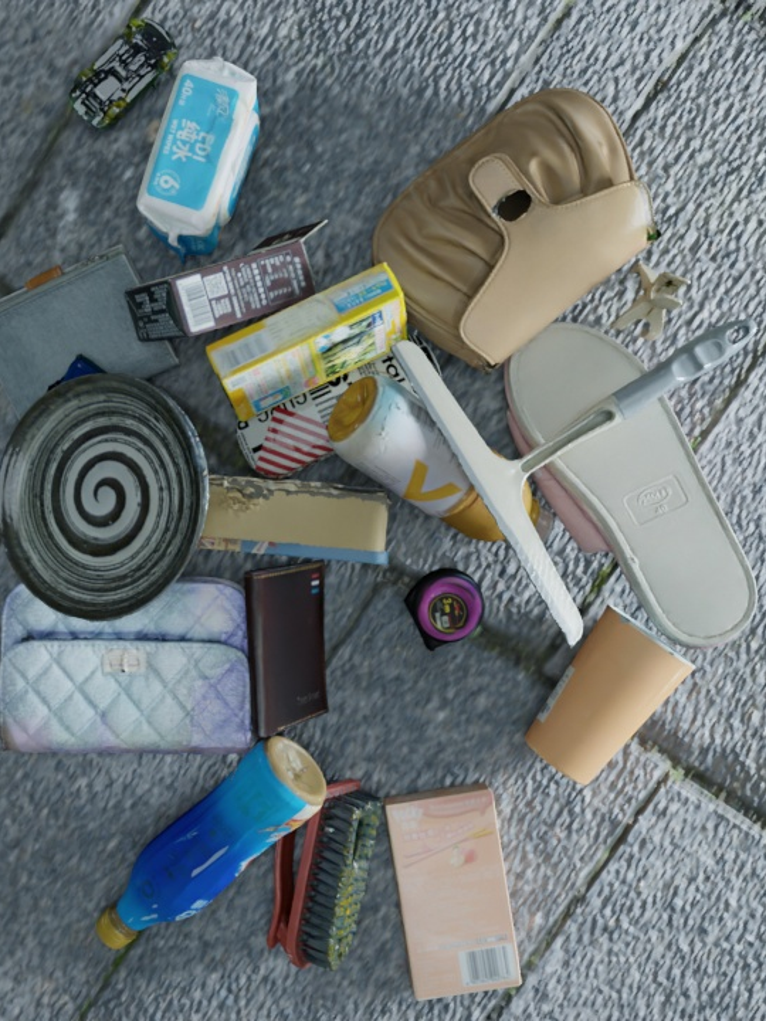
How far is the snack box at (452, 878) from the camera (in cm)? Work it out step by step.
Edge pixels: (439, 789), (469, 992)
Real size ≈ 16.0 cm
Apparent size = √((469 - 439)² + (992 - 789)²) = 205 px
Focal length ≈ 1300 px
Distance from the camera = focal length · real size / apparent size = 1300 · 16.0 / 205 = 101.5 cm
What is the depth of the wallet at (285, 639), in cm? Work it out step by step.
Edge pixels: (283, 565), (294, 724)
Real size ≈ 12.0 cm
Apparent size = √((294 - 283)² + (724 - 565)²) = 159 px
Distance from the camera = focal length · real size / apparent size = 1300 · 12.0 / 159 = 98.1 cm
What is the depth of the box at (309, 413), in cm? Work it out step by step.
Edge pixels: (244, 458), (435, 357)
Real size ≈ 16.3 cm
Apparent size = √((435 - 244)² + (458 - 357)²) = 216 px
Distance from the camera = focal length · real size / apparent size = 1300 · 16.3 / 216 = 98.1 cm
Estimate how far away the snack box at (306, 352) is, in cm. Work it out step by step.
Edge pixels: (221, 386), (404, 298)
Real size ≈ 14.4 cm
Apparent size = √((404 - 221)² + (386 - 298)²) = 203 px
Distance from the camera = focal length · real size / apparent size = 1300 · 14.4 / 203 = 92.2 cm
